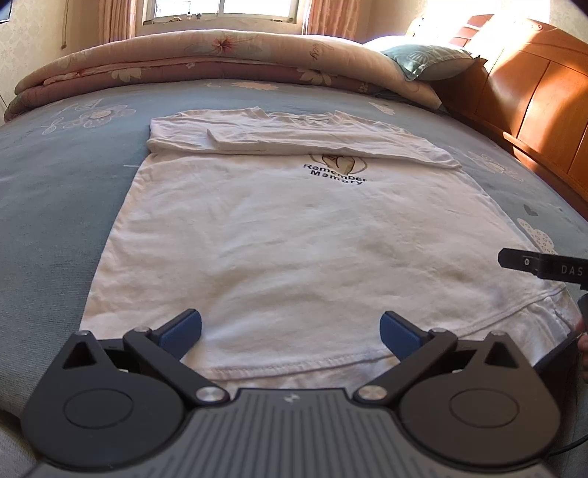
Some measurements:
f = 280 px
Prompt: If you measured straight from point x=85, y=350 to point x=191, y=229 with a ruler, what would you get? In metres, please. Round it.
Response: I get 0.14 metres.

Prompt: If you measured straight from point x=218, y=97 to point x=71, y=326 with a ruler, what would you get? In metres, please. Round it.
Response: I get 0.59 metres.

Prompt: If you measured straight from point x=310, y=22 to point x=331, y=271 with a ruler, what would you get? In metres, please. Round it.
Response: I get 2.46 metres.

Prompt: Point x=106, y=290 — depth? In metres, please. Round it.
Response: Approximately 0.14 metres.

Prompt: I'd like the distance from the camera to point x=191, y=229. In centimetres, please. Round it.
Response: Looks like 20 centimetres.

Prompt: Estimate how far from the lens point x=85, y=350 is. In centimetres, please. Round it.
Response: The depth is 7 centimetres.

